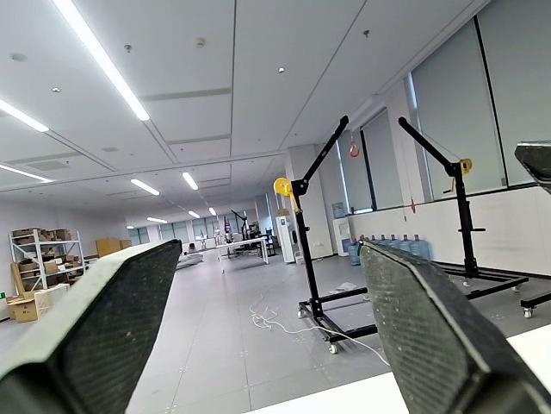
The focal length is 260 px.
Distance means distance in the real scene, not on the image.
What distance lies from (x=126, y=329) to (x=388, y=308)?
0.233ft

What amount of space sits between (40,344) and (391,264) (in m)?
0.080

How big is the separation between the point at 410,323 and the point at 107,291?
0.237 ft

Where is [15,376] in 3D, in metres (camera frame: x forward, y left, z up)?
(0.042, 0.043, -0.025)

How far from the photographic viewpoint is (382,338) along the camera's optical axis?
0.273ft

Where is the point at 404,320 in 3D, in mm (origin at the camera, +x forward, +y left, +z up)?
(69, -34, -25)

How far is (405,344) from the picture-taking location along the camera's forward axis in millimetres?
69

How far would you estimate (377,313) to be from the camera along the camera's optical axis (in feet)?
0.280

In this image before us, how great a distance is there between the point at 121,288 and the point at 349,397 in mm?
434

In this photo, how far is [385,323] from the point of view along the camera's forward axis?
80 mm

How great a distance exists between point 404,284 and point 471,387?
0.083 feet

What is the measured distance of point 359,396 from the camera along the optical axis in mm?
390

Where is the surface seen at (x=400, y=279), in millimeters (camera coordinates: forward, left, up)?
(69, -33, -14)

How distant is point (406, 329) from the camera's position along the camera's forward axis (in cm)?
6.7

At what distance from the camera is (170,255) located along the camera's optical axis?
88 mm

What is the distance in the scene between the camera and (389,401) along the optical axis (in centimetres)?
36.9

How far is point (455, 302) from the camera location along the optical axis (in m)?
0.056

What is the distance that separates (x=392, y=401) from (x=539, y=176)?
1.186ft
